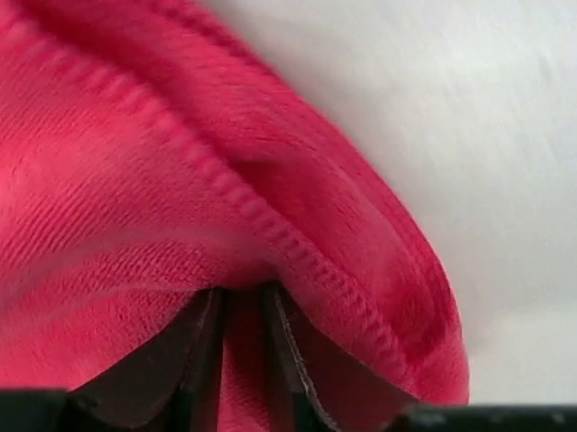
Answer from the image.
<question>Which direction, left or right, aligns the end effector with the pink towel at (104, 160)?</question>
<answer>left</answer>
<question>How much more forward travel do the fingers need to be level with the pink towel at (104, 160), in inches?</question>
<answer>approximately 0.2 in</answer>
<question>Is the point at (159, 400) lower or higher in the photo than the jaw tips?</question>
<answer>lower</answer>
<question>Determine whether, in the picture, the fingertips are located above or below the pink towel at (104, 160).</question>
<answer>below</answer>
